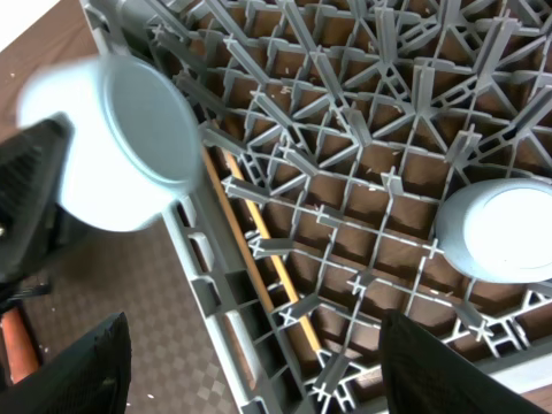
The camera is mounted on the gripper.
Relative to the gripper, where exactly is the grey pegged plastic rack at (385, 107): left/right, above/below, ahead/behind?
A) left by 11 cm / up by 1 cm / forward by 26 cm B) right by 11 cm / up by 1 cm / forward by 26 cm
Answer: B
